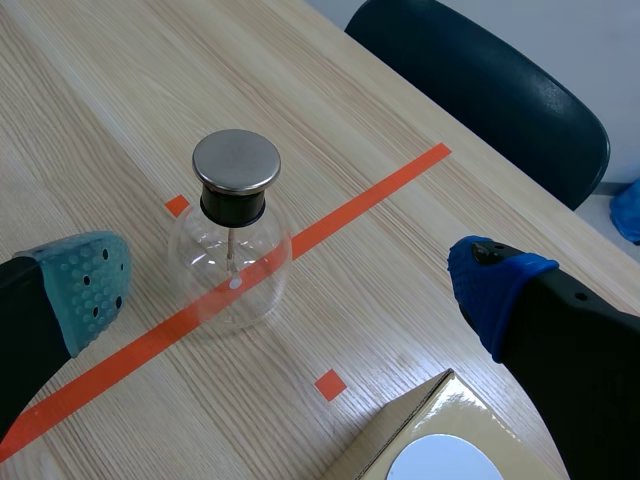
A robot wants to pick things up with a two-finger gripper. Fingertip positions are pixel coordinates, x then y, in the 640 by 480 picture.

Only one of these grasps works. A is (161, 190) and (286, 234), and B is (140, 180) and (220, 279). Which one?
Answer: A

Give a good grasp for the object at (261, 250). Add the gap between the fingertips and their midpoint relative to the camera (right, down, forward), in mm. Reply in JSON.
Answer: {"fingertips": [[175, 183], [285, 221]], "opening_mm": 72, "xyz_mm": [-58, -21, 240]}

